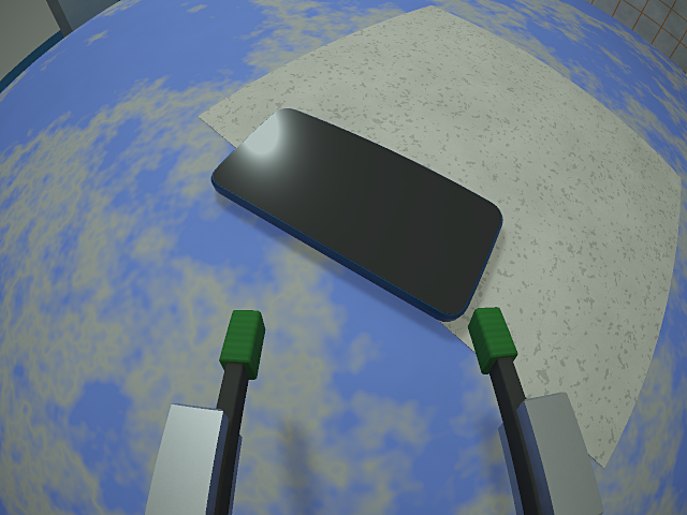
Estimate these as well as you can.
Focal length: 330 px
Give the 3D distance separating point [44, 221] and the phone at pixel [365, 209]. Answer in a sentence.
The segment joining point [44, 221] and the phone at pixel [365, 209] has a length of 23.3 cm.
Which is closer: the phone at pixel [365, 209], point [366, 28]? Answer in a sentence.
Between the phone at pixel [365, 209] and point [366, 28], the one more in the foreground is the phone at pixel [365, 209].
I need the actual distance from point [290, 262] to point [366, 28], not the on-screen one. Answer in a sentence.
The actual distance between point [290, 262] and point [366, 28] is close to 25.2 cm.
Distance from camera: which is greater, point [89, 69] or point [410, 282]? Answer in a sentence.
Comparing point [89, 69] with point [410, 282], the object at greater depth is point [89, 69].
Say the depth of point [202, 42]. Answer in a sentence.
Along the camera's viewing axis, point [202, 42] is 26.2 cm out.
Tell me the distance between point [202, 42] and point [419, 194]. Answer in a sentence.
From point [202, 42] to point [419, 194] it is 27.3 cm.
